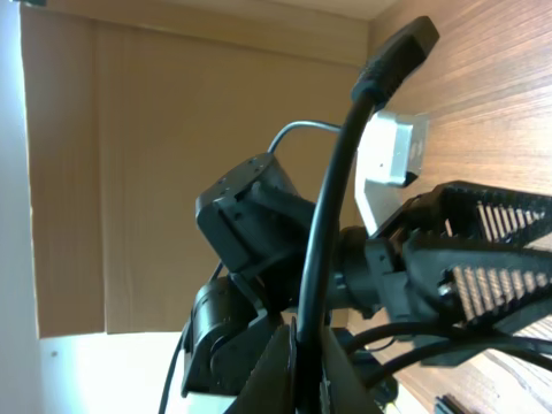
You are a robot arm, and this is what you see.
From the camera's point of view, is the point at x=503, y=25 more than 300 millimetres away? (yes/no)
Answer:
yes
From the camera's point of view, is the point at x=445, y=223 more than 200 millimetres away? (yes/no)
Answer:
yes
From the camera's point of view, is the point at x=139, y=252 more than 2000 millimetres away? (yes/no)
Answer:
no
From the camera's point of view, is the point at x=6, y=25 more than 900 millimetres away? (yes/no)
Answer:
yes
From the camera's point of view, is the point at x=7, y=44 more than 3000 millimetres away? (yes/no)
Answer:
no
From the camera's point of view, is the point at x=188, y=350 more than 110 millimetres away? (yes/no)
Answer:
yes
